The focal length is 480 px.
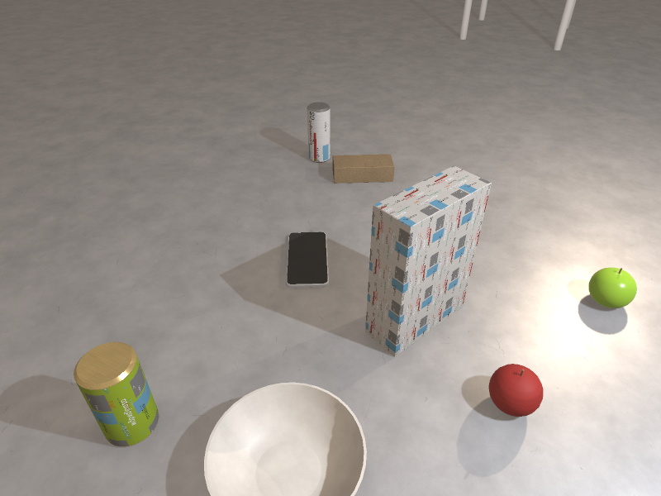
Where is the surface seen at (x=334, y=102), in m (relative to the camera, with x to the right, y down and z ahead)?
(0.011, -0.450, 1.473)

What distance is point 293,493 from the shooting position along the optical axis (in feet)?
1.75

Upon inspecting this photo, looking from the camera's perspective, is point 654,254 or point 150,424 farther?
point 654,254

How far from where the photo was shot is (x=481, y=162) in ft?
3.80

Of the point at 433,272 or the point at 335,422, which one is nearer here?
the point at 335,422

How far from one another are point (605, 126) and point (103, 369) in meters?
1.37

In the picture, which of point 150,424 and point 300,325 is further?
point 300,325

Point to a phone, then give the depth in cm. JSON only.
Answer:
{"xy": [307, 260], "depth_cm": 85.1}

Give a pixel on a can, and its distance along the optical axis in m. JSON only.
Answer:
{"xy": [117, 393], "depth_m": 0.522}

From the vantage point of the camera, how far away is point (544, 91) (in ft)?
5.06

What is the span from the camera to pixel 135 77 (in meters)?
1.66

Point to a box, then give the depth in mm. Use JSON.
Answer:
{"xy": [422, 255], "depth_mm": 600}

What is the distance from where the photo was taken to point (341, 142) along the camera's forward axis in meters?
1.25

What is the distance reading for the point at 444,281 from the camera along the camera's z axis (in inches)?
26.73

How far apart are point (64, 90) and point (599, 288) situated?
162.9cm

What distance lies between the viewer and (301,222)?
0.96 meters

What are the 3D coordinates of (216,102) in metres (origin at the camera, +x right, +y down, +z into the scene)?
(-0.351, -0.451, 1.476)

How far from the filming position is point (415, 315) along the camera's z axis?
0.67 metres

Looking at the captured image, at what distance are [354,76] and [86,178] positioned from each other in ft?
3.15

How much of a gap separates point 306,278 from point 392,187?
36.2 cm
